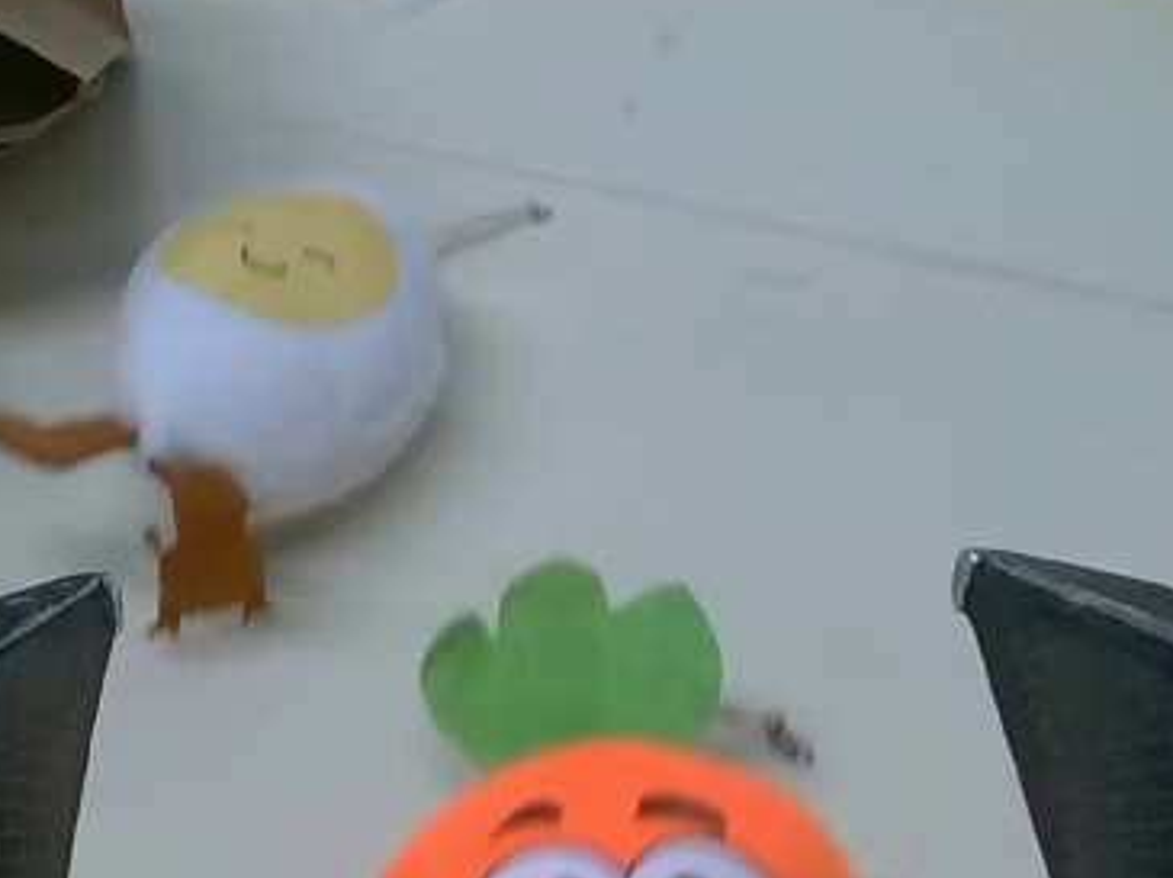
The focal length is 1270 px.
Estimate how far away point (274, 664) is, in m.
0.23
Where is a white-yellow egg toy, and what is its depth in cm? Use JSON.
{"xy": [284, 320], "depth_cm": 23.3}
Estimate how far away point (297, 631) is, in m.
0.23
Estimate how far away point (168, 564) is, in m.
0.22
